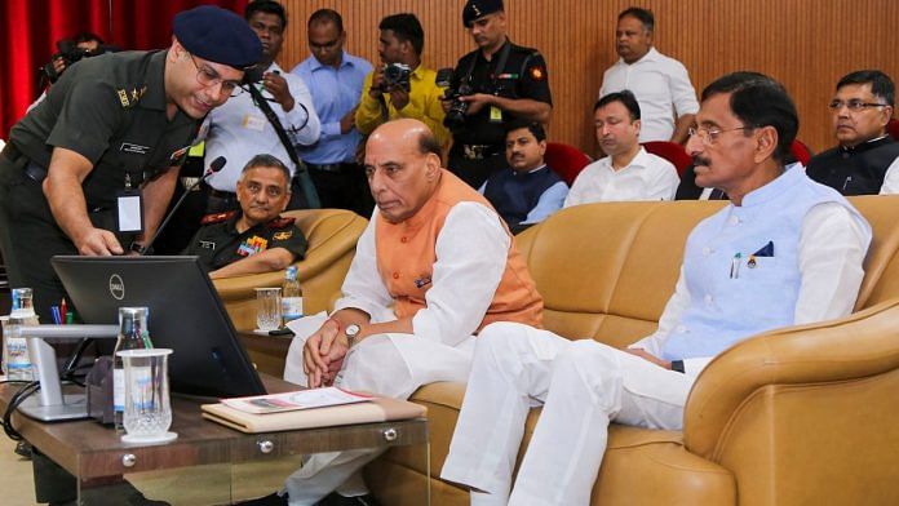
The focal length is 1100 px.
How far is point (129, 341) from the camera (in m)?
1.862
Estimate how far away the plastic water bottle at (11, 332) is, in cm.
252.0
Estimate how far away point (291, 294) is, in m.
4.139
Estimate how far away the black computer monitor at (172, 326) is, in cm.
199.5
